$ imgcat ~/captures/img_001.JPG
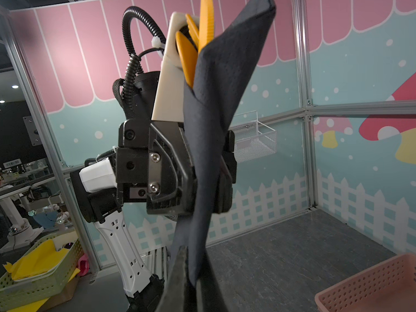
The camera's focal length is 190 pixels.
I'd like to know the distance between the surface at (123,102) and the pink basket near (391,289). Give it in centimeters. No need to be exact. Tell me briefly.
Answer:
Looks like 73 cm.
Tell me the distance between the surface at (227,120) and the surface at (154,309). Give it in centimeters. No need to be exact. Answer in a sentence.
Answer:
The distance is about 53 cm.
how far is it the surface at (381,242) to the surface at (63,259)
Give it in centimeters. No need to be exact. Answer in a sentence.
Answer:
My estimate is 111 cm.
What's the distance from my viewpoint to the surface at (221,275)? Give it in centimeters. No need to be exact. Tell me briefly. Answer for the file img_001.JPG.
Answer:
Maybe 64 cm.
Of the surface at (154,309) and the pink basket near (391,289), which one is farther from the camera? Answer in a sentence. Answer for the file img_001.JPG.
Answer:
The farther one is the pink basket near (391,289).
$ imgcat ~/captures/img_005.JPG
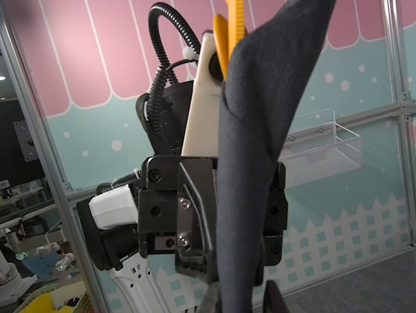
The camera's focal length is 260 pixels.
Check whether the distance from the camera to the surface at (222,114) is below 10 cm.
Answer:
yes
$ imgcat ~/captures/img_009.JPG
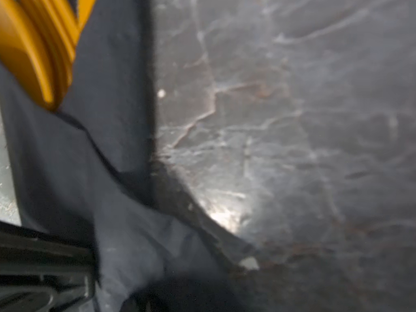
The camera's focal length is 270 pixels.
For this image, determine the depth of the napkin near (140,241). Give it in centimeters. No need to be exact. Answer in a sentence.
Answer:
It's 8 cm away.
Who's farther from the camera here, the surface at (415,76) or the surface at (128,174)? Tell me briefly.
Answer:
Looks like the surface at (128,174).
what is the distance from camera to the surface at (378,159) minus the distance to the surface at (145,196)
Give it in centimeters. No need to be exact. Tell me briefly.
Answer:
-2 cm, approximately.
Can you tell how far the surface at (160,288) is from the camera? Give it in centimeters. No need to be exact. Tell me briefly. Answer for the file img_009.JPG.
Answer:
8 cm.
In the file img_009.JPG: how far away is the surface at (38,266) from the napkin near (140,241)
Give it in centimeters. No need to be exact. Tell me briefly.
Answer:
Best guess: 3 cm.
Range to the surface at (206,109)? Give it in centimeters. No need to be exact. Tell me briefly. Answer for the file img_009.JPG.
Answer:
Roughly 7 cm.
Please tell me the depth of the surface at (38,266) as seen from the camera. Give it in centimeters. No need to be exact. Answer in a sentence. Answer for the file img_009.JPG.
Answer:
The depth is 7 cm.
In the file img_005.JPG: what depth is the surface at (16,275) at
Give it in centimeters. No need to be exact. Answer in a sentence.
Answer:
The surface at (16,275) sits about 123 cm away.
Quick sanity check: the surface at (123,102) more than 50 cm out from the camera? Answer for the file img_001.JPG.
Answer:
no
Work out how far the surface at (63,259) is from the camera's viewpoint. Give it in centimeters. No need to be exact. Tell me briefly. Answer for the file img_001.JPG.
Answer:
Roughly 62 cm from the viewpoint.
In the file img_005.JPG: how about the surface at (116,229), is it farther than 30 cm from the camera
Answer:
yes
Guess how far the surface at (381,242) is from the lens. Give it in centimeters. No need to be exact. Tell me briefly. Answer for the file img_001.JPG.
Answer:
Approximately 69 cm.
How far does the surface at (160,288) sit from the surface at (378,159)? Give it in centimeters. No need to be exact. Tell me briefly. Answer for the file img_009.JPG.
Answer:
Roughly 6 cm in a straight line.
